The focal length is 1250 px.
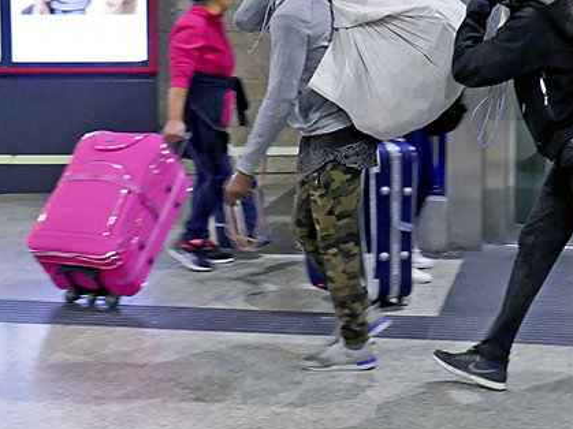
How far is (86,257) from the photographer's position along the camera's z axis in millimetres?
5403

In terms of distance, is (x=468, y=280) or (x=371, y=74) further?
(x=468, y=280)

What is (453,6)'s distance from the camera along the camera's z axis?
4669 mm

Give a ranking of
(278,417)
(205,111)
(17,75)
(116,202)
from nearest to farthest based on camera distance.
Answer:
(278,417), (116,202), (205,111), (17,75)

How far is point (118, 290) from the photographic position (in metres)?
5.59

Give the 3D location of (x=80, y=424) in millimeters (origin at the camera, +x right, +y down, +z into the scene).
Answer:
(-683, 695, 4138)

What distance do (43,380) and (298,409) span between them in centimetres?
98

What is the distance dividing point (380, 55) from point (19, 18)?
4.73 metres

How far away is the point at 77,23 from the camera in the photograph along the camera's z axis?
8.67 metres

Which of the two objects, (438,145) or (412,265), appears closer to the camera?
(412,265)

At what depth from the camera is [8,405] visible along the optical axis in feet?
14.1

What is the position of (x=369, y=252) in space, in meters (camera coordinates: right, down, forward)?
(0.36, 0.16, 5.63)

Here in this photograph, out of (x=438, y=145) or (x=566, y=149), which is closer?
(x=566, y=149)

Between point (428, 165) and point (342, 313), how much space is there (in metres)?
2.20

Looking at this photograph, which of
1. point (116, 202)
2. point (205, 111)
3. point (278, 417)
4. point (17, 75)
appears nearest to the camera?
point (278, 417)

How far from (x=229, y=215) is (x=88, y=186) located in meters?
1.23

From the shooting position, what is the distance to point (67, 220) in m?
5.53

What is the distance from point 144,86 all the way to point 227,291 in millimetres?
3126

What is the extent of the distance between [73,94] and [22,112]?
380 mm

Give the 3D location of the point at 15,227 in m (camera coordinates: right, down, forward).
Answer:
(-1.66, 0.08, 7.58)

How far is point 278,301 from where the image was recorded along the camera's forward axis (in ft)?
19.4

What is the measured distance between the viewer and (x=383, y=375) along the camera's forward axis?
4744 millimetres

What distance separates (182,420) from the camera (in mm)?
4199
